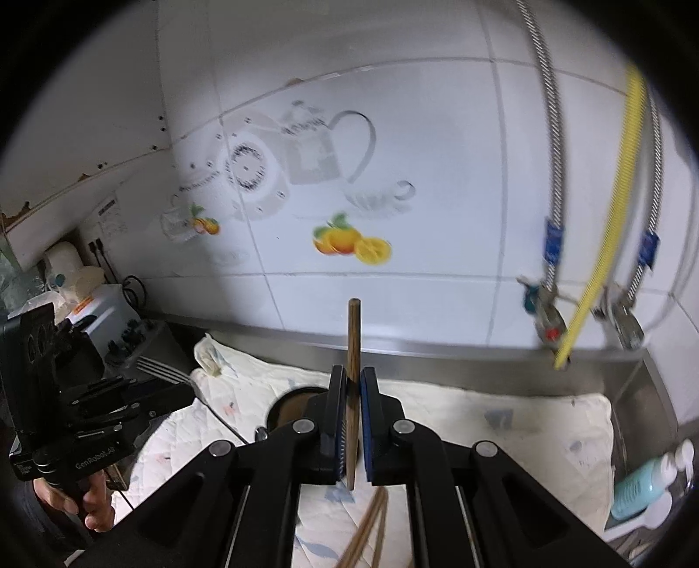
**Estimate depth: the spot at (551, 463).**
25.3 centimetres.

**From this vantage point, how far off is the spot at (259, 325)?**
48.2 centimetres.

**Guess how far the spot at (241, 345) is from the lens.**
49.1 centimetres.

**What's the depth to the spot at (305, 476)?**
6.6 centimetres.

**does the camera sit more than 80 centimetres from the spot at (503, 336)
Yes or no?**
No.

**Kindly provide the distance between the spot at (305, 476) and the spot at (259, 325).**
44.5 centimetres.

